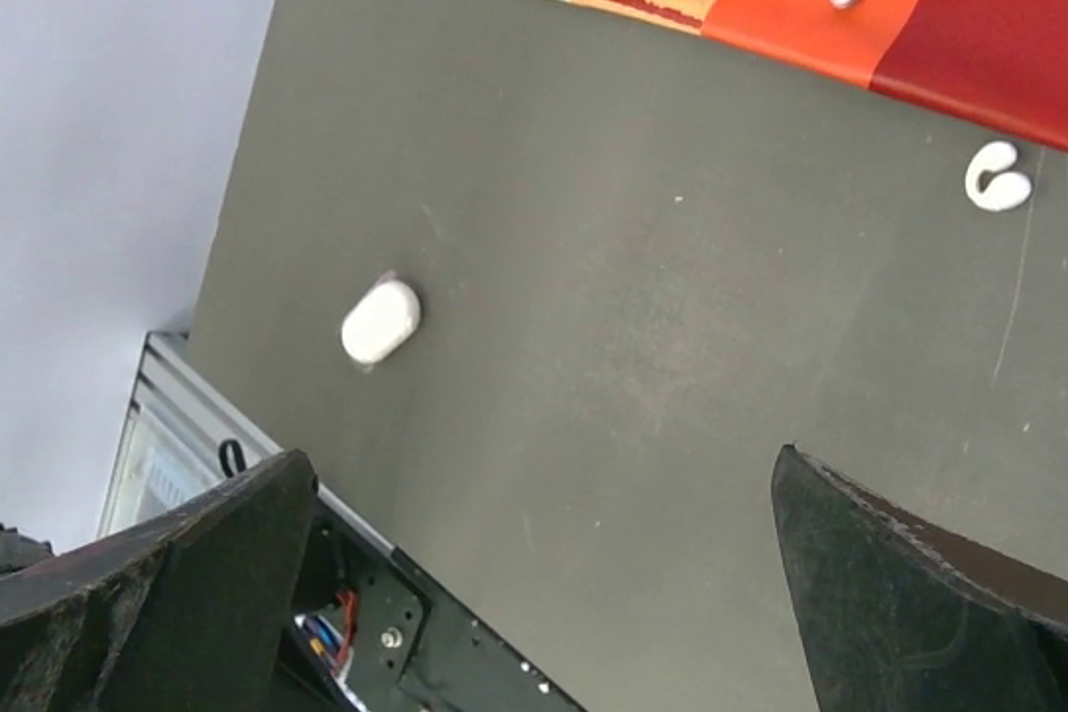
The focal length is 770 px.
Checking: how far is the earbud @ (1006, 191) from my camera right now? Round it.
0.31 m or so.
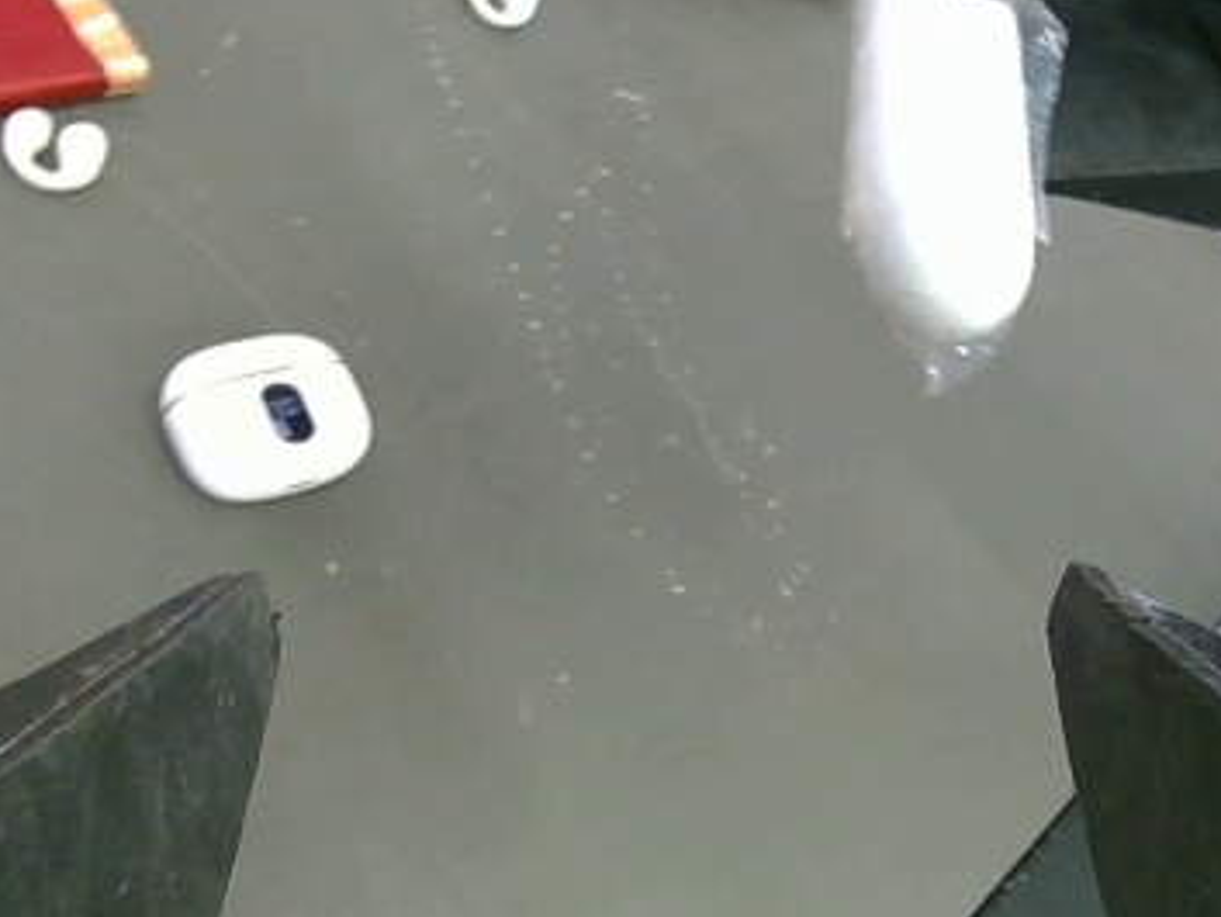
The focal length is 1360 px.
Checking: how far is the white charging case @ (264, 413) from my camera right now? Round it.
0.36 m or so.
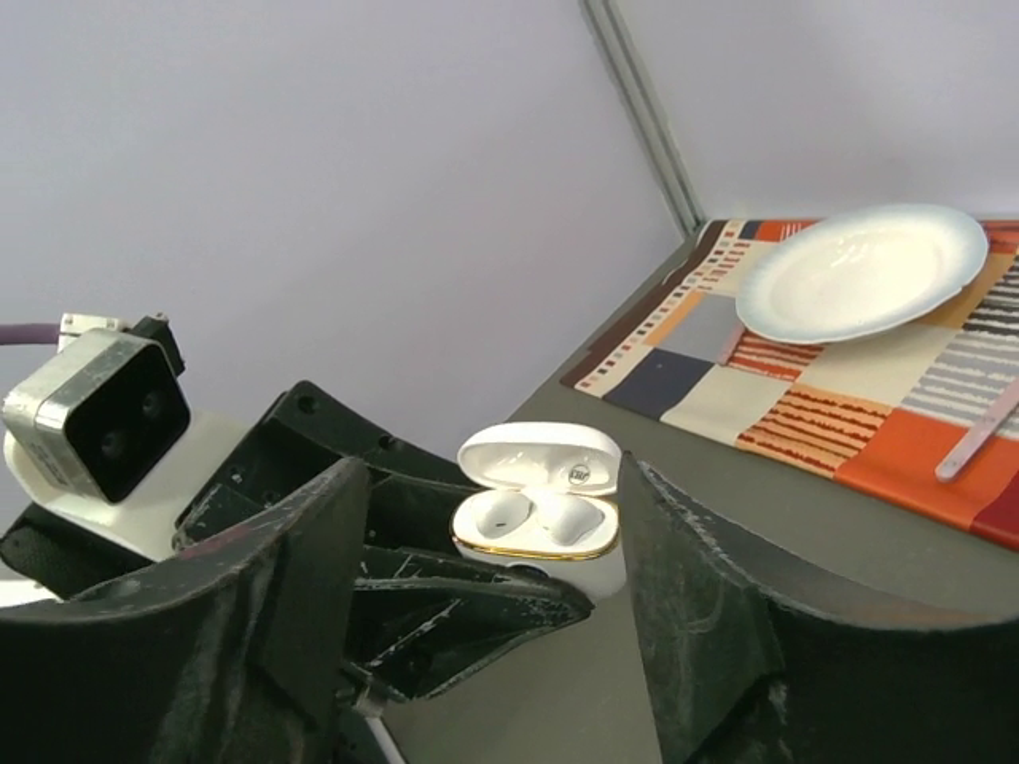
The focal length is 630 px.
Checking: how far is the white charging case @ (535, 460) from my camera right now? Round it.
0.19 m or so.
